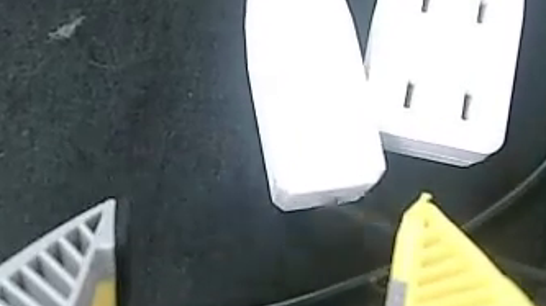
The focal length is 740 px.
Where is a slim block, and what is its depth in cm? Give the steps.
Pixel: (312, 102)
Edge pixels: (249, 88), (362, 67)
Size in pixels = √((362 − 249)² + (88 − 67)²) = 115 px
Real size ≈ 2.3 cm
Depth = focal length × real size ÷ size in pixels = 740 × 2.3 ÷ 115 = 14.8 cm
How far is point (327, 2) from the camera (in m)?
0.151
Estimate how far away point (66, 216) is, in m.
0.169
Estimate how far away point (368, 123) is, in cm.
14.5
